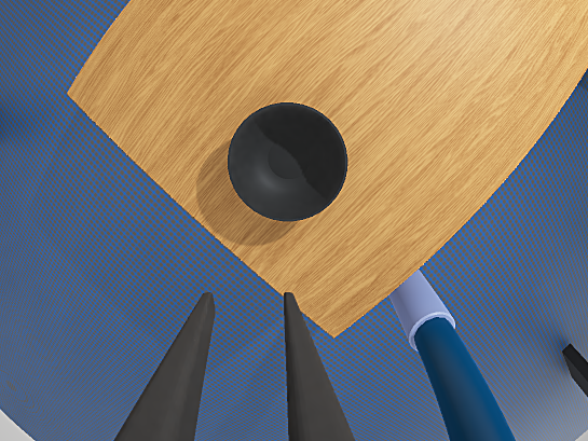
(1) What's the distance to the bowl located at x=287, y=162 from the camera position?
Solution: Approximately 43.1 centimetres.
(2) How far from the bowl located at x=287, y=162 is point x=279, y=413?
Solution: Roughly 170.5 centimetres in a straight line.
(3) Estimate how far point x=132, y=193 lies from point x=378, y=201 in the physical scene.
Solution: Best guess: 115.2 centimetres.
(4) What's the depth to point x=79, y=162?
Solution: 120.3 centimetres.
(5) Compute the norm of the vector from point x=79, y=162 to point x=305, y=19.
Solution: About 131.2 centimetres, straight-line.
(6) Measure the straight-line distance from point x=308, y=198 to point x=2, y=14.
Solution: 207.9 centimetres or so.
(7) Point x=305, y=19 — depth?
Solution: Depth: 37.3 centimetres.
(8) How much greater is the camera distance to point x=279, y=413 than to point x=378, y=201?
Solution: About 116.9 centimetres further away.
